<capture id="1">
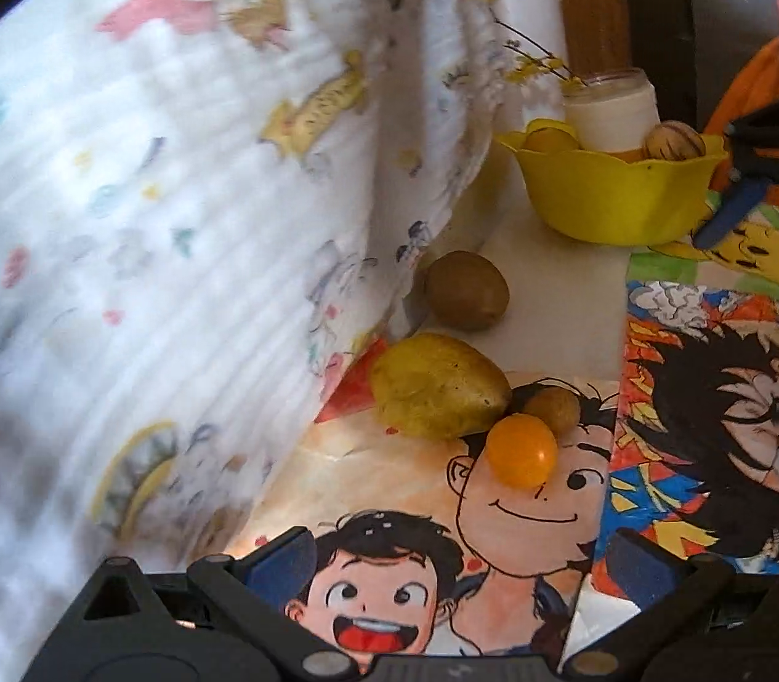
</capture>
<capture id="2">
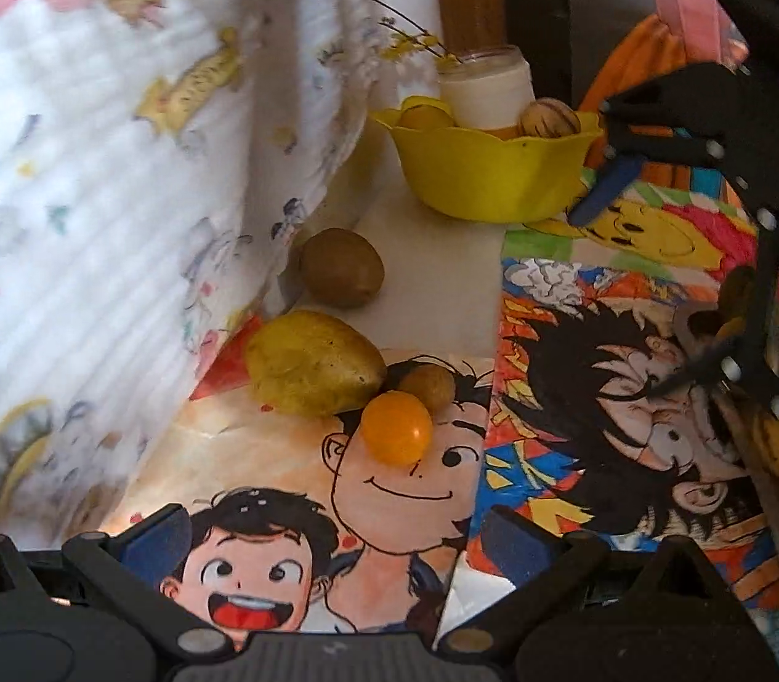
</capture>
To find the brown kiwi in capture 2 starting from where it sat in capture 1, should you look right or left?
left

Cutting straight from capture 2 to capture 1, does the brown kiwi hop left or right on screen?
right

